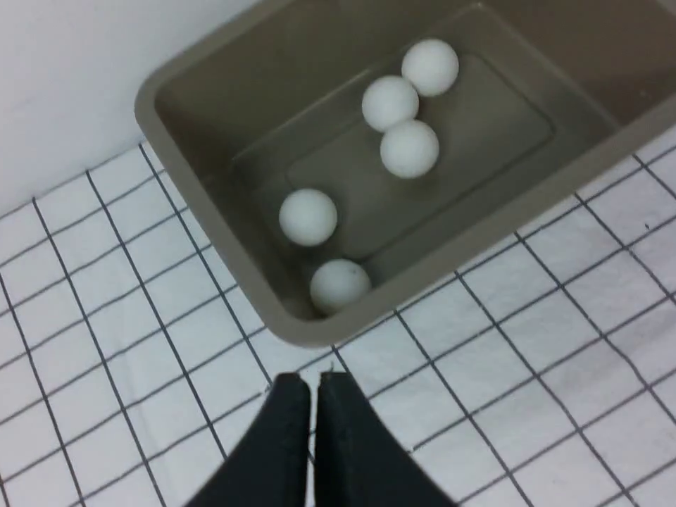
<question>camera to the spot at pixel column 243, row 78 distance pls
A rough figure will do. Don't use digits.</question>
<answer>forty-three centimetres</answer>
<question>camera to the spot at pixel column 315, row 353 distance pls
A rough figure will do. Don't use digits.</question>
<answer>forty-one centimetres</answer>
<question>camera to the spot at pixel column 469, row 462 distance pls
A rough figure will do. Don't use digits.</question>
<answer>thirty-seven centimetres</answer>
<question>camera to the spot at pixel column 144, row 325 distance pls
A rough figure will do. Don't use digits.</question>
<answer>forty-four centimetres</answer>
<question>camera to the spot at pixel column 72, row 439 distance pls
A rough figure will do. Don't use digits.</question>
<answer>forty-two centimetres</answer>
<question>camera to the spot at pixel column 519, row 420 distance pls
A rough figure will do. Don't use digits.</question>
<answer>thirty-eight centimetres</answer>
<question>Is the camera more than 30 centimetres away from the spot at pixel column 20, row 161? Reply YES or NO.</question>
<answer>YES</answer>
